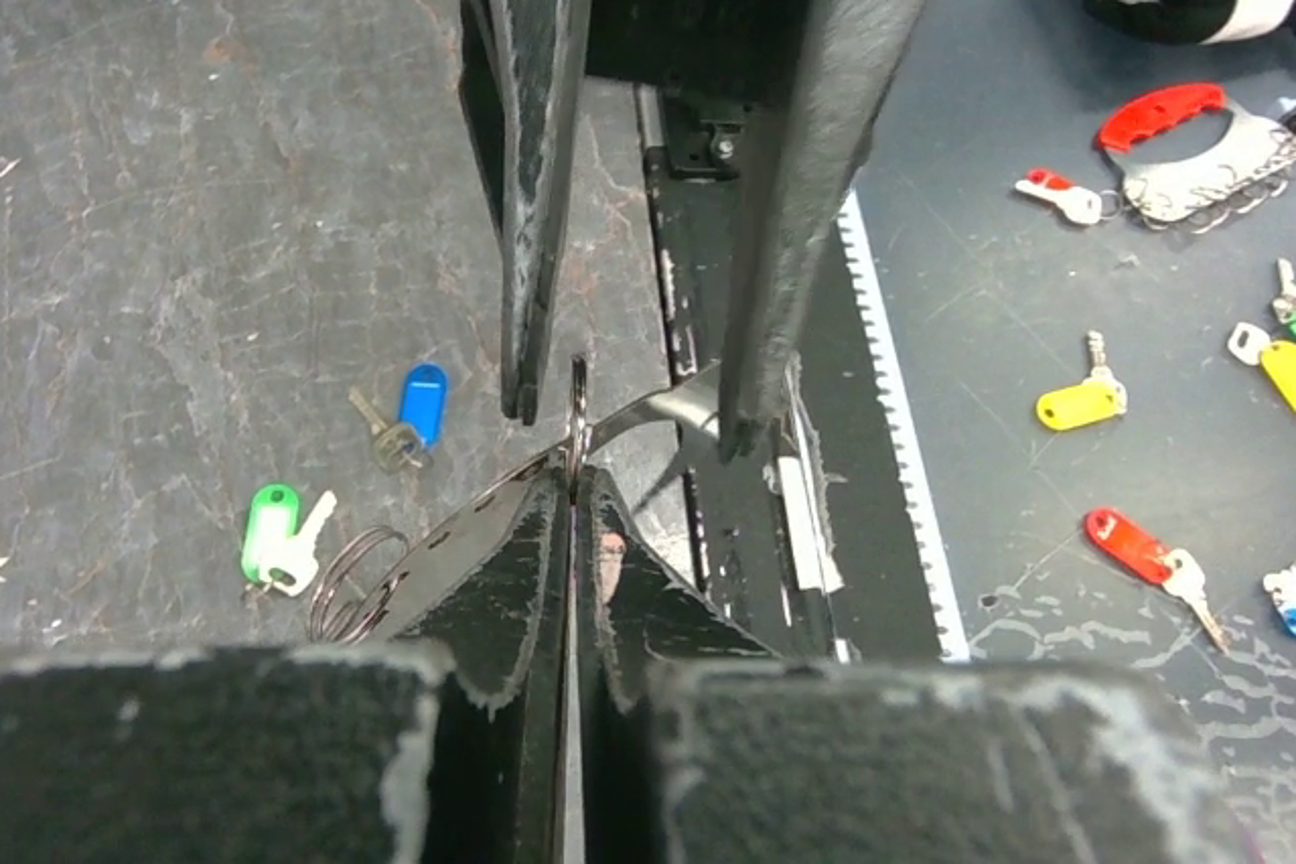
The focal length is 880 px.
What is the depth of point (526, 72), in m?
0.114
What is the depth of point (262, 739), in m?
0.032
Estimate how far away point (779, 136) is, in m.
0.121
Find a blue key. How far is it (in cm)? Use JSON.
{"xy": [422, 402], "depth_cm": 45.5}
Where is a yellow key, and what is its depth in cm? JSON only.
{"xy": [1086, 402], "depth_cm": 48.9}
